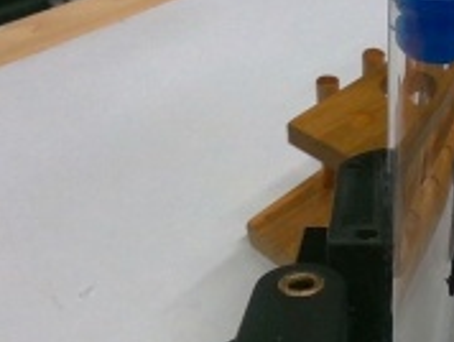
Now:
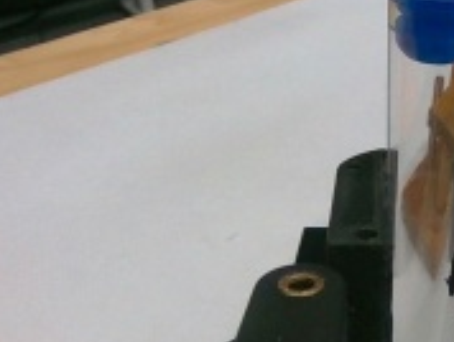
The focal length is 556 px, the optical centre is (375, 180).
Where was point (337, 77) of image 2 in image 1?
[234, 79]
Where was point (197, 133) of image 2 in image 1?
[59, 161]
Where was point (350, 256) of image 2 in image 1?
on the gripper
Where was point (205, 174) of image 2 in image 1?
[62, 212]
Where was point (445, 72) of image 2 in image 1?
moved
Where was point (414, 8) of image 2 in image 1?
on the gripper
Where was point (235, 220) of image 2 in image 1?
[94, 268]
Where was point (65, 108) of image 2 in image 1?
out of view
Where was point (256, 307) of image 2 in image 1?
on the gripper
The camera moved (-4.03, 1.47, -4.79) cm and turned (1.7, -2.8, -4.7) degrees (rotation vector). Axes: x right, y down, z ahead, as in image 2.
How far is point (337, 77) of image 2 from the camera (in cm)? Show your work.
Same point in image 1: (234, 79)
Lens distortion: small
Without the rotation = (234, 79) rotated by (-1.7, 2.8, 4.7) degrees = (271, 87)
Disparity in x = 271 − 337 = -66 px
Pixels from centre = 271 − 375 = -104 px
Depth = (focal length × move right − pixels from centre × move ahead) ÷ disparity = (556 × (-4.03) − (-104) × (-4.79)) ÷ (-66) = (-2240.68 − 498.16) ÷ (-66) = -2738.84 ÷ (-66) = 41.5 cm
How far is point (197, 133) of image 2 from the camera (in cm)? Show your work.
Same point in image 1: (59, 161)
Lens distortion: small
Without the rotation = (59, 161) rotated by (-1.7, 2.8, 4.7) degrees = (96, 154)
Disparity in x = 96 − 197 = -101 px
Pixels from centre = 96 − 375 = -279 px
Depth = (focal length × move right − pixels from centre × move ahead) ÷ disparity = (556 × (-4.03) − (-279) × (-4.79)) ÷ (-101) = (-2240.68 − 1336.41) ÷ (-101) = -3577.09 ÷ (-101) = 35.4 cm
